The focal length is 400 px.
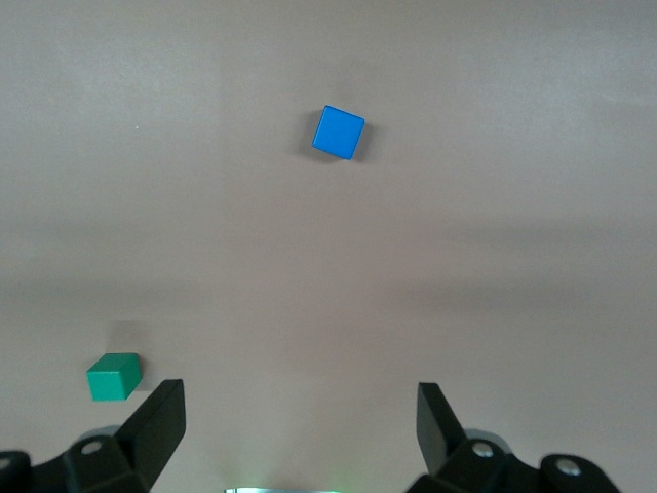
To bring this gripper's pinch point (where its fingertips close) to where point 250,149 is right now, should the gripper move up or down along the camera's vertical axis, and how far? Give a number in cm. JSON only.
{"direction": "up", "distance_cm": 18.8}

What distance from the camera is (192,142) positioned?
512mm

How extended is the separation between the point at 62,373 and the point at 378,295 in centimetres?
50.3

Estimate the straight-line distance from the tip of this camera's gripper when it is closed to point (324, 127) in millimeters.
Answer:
357

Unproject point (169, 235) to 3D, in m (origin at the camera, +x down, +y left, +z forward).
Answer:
(-0.017, 0.223, 0.548)

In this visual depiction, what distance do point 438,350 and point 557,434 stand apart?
0.846ft

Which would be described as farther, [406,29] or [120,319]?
[120,319]

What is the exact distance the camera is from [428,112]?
501mm

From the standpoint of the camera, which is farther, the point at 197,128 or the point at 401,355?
the point at 401,355

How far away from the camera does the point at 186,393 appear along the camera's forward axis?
2.037 ft

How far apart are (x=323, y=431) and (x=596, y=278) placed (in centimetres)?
47.3

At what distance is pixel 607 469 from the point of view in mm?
657

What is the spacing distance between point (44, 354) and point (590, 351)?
0.831m

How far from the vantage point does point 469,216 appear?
1.768 ft

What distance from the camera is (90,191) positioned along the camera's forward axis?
0.531 m

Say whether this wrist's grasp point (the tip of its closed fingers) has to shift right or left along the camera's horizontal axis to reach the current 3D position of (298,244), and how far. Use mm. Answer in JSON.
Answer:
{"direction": "left", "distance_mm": 35}

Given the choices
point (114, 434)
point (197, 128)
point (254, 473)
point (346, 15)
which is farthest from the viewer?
point (254, 473)

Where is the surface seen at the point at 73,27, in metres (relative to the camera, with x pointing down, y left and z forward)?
(-0.266, 0.311, 0.474)

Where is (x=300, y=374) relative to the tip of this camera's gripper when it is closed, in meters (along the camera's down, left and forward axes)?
(0.134, 0.037, 0.446)

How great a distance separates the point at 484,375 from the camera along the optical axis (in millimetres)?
609

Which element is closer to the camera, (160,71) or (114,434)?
(114,434)

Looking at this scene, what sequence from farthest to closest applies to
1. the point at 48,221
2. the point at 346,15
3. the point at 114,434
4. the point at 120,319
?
1. the point at 120,319
2. the point at 48,221
3. the point at 346,15
4. the point at 114,434

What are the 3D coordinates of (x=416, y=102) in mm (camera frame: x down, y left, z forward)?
(-183, -107, 498)

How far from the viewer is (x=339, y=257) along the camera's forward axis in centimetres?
55.6

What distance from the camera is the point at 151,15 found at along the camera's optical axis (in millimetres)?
471

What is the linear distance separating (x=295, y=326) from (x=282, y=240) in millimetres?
131

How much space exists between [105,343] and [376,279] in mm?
419
